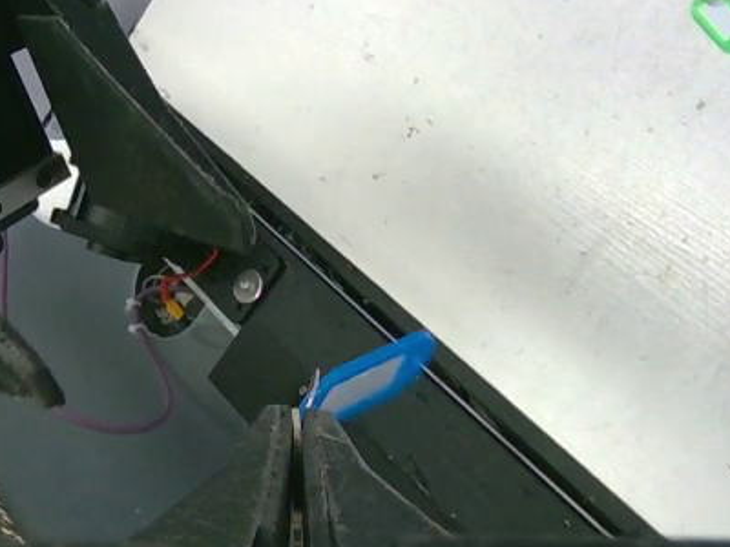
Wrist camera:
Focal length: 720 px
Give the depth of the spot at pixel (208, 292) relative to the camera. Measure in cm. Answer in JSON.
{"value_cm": 63.5}

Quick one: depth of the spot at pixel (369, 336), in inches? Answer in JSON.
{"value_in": 22.0}

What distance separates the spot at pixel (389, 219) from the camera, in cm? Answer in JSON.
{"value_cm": 56.8}

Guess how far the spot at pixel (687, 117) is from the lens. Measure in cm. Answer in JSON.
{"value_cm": 47.5}

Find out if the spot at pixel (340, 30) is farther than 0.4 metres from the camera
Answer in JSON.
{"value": true}

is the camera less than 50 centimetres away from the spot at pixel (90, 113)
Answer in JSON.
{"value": true}

